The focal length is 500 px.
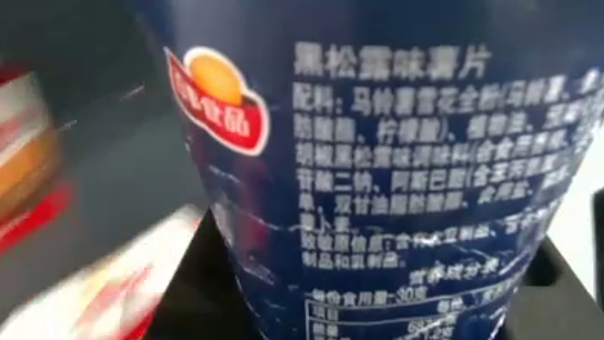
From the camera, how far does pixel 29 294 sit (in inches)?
15.60

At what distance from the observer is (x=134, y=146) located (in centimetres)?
54.2

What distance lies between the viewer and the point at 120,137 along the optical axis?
541mm

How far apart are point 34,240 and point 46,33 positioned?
175mm

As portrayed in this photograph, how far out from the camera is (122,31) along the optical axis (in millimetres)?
488

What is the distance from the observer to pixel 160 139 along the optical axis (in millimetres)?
556

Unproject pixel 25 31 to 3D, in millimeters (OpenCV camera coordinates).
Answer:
(-221, -111, 409)

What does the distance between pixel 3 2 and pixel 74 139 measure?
147mm

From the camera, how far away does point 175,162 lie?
1.728ft

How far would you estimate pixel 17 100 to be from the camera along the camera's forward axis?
375 millimetres

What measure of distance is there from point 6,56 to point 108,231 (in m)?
0.164

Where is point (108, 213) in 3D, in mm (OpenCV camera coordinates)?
(-174, 39, 466)

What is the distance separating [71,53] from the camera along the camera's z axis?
452 millimetres

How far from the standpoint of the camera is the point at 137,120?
0.551m

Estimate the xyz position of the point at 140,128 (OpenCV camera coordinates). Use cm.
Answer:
(-17.5, -4.6, 55.9)
